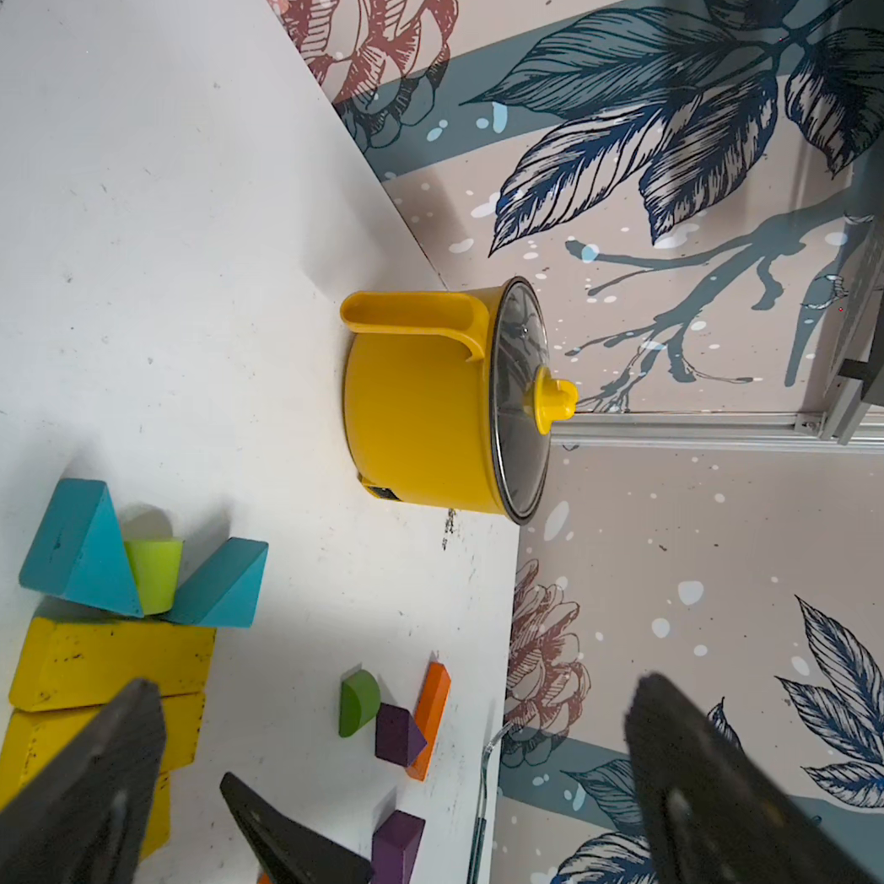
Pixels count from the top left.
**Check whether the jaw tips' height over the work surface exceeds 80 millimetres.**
yes

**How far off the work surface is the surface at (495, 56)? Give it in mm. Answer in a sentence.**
Measured up from the work surface, the surface at (495, 56) is at 113 millimetres.

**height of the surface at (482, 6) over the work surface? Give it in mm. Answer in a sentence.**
Measured up from the work surface, the surface at (482, 6) is at 115 millimetres.

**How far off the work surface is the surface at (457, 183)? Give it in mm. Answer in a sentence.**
Measured up from the work surface, the surface at (457, 183) is at 46 millimetres.

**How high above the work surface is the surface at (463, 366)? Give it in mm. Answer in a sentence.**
Measured up from the work surface, the surface at (463, 366) is at 103 millimetres.

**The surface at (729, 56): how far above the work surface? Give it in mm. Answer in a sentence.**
Measured up from the work surface, the surface at (729, 56) is at 264 millimetres.

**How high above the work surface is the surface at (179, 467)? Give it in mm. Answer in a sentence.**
Relative to the work surface, the height of the surface at (179, 467) is 0 millimetres.

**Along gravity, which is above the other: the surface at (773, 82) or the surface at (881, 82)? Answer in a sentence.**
Of the surface at (773, 82) and the surface at (881, 82), the surface at (881, 82) is higher.

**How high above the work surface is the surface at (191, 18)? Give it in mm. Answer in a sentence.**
Measured up from the work surface, the surface at (191, 18) is at 0 millimetres.

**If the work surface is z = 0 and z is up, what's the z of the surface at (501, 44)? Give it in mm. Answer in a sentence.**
The surface at (501, 44) is 120 millimetres above the work surface.

